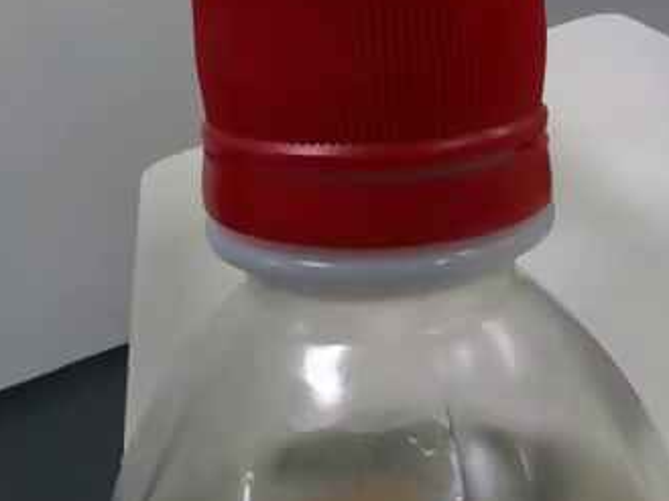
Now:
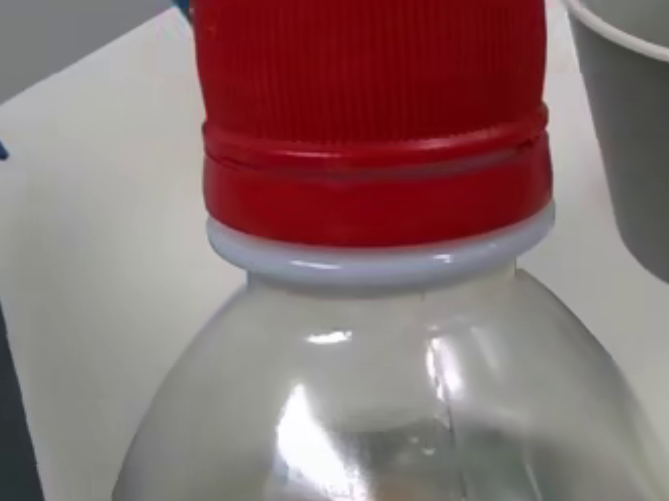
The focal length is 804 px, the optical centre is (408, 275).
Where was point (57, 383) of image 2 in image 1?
[169, 339]
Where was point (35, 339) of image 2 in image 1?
[159, 305]
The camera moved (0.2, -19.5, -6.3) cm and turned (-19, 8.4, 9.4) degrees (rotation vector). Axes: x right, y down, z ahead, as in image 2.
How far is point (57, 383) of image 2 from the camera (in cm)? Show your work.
In image 1: (169, 339)
Lens distortion: small
Without the rotation = (169, 339) rotated by (19, -8.4, -9.4) degrees = (19, 117)
Parallax in y = 117 − 383 = -266 px
Pixels from centre = 117 − 275 = -158 px
Depth = (focal length × move down − pixels from centre × move ahead) ÷ parallax = (804 × (-19.5) − (-158) × (-6.3)) ÷ (-266) = (-15678 − 995.4) ÷ (-266) = -16673.4 ÷ (-266) = 62.7 cm
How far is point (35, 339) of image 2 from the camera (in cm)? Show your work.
In image 1: (159, 305)
Lens distortion: small
Without the rotation = (159, 305) rotated by (19, -8.4, -9.4) degrees = (-4, 82)
Parallax in y = 82 − 339 = -257 px
Pixels from centre = 82 − 275 = -193 px
Depth = (focal length × move down − pixels from centre × move ahead) ÷ parallax = (804 × (-19.5) − (-193) × (-6.3)) ÷ (-257) = (-15678 − 1215.9) ÷ (-257) = -16893.9 ÷ (-257) = 65.7 cm
